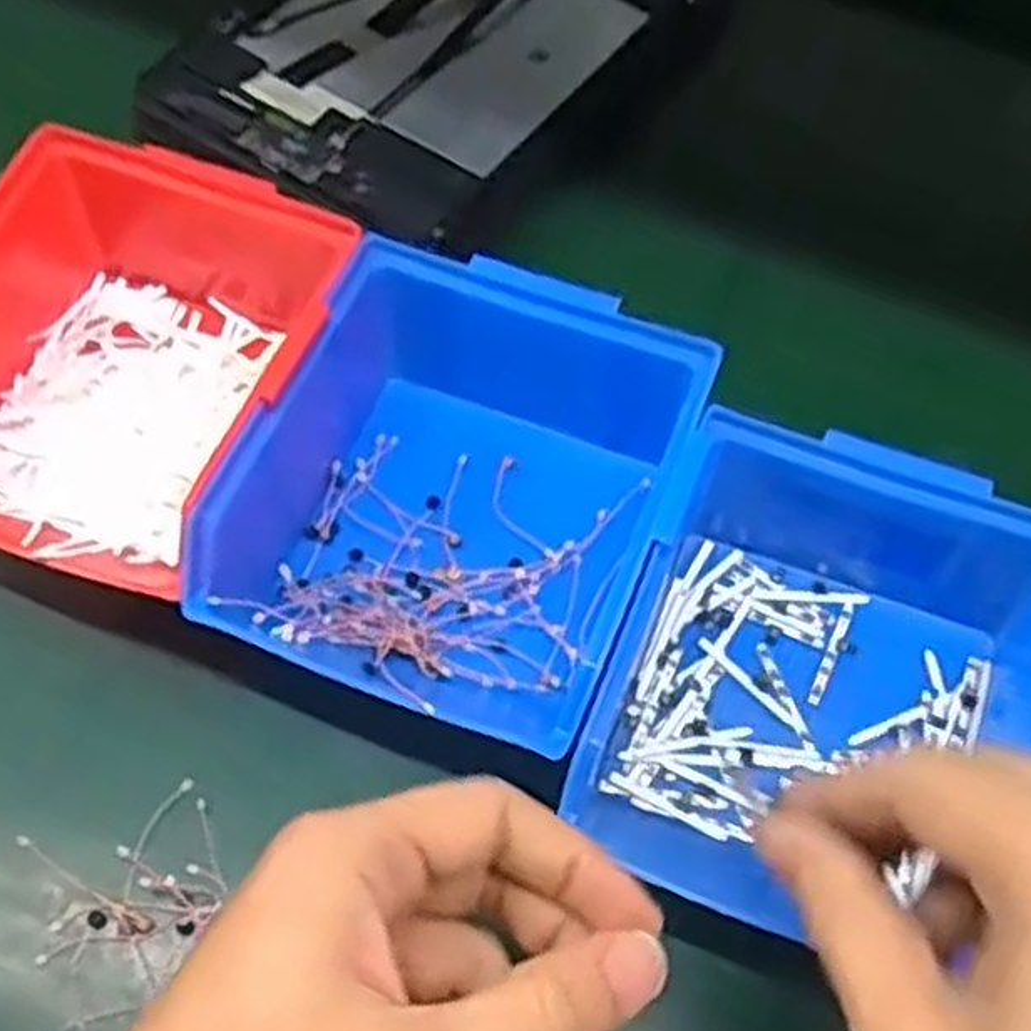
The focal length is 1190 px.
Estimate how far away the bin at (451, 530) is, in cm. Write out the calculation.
Edge pixels: (523, 271), (361, 692)
Real size ≈ 14.3 cm
Size in pixels = √((523 − 361)² + (692 − 271)²) = 451 px
Depth = focal length × real size ÷ size in pixels = 1190 × 14.3 ÷ 451 = 37.7 cm
